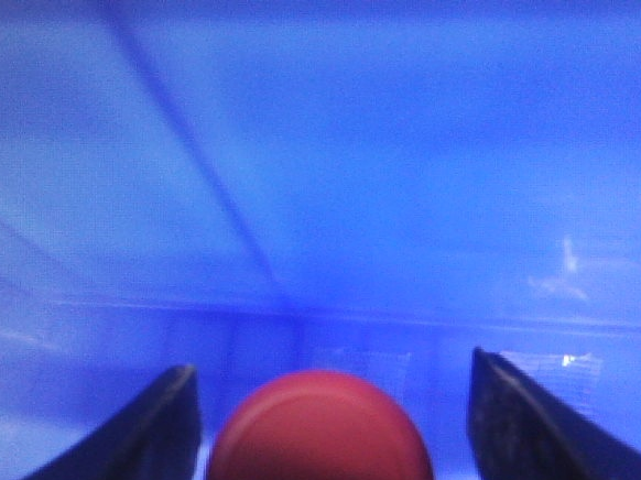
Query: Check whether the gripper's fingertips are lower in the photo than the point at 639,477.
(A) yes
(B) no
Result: B
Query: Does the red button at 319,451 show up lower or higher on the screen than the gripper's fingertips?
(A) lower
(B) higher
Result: A
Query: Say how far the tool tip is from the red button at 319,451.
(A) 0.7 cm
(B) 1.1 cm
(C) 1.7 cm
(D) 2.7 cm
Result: D
